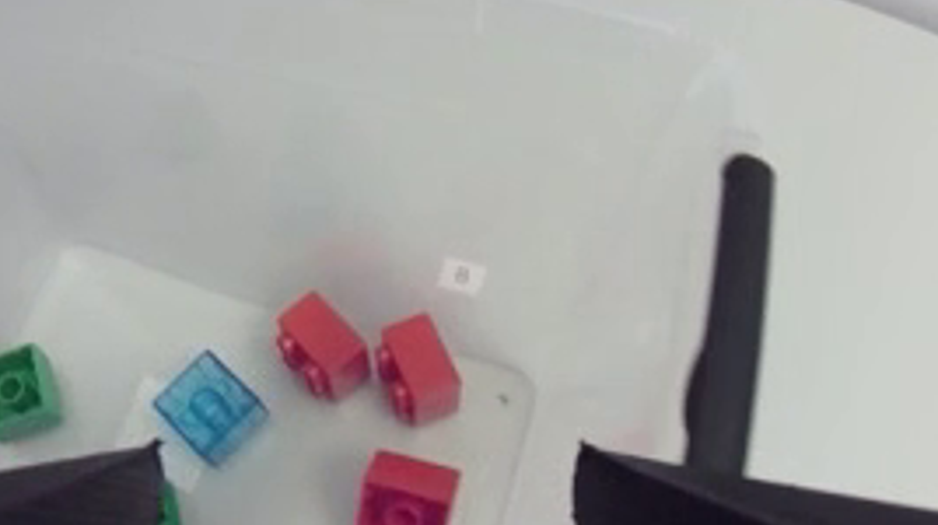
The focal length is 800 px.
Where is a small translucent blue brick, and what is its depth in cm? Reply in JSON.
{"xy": [211, 407], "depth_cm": 30.1}
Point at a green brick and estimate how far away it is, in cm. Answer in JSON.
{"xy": [15, 386], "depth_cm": 30.8}
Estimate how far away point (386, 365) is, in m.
0.299
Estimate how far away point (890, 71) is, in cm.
39.8
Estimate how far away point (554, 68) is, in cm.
19.6
